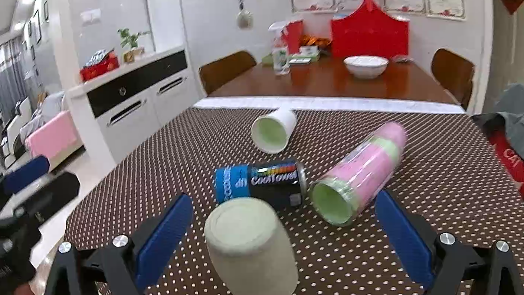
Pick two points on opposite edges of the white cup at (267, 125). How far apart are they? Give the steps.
True size ~ 7.4 cm
Edges: (255, 120), (290, 136)
Size in pixels = sqrt((290 - 255)**2 + (136 - 120)**2) = 38 px
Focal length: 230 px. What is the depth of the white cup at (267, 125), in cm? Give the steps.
Depth = focal length * true size / size in pixels = 230 * 7.4 / 38 = 44.8 cm
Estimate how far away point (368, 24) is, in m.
1.007
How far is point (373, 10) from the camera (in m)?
0.961
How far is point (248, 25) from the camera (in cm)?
138.5
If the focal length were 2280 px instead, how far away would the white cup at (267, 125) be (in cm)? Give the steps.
Depth = focal length * true size / size in pixels = 2280 * 7.4 / 38 = 444.0 cm
